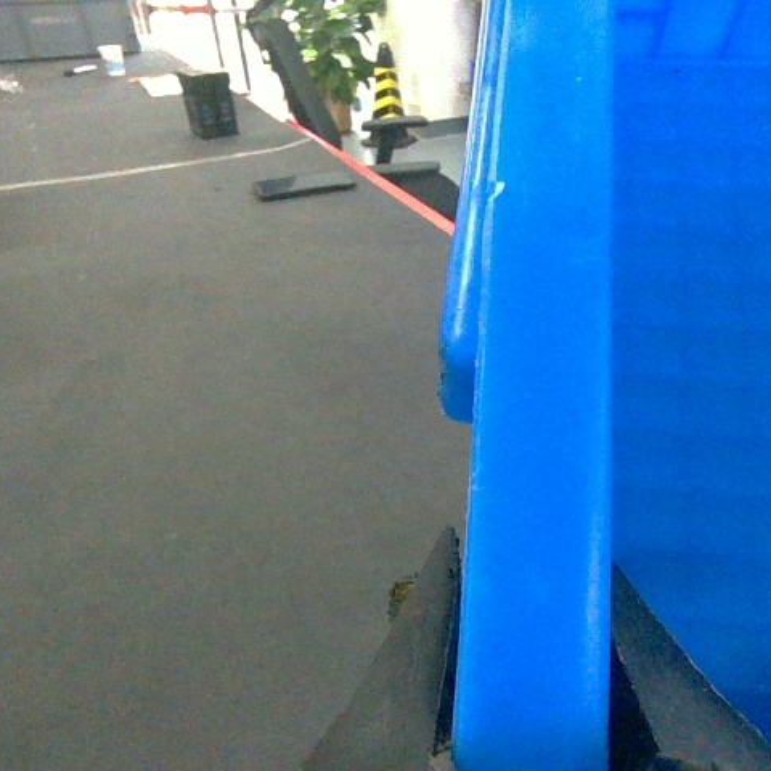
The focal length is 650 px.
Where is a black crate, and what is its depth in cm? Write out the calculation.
Position in the image: (209, 105)
Opposite edges: (185, 107), (232, 98)
Size in pixels = sqrt((232 - 185)^2 + (107 - 98)^2) = 48 px
Actual size ≈ 10.7 cm
Depth = focal length * actual size / size in pixels = 650 * 10.7 / 48 = 144.9 cm
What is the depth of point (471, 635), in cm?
6.8
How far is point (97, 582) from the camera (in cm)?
43.8
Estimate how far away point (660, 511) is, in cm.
22.4
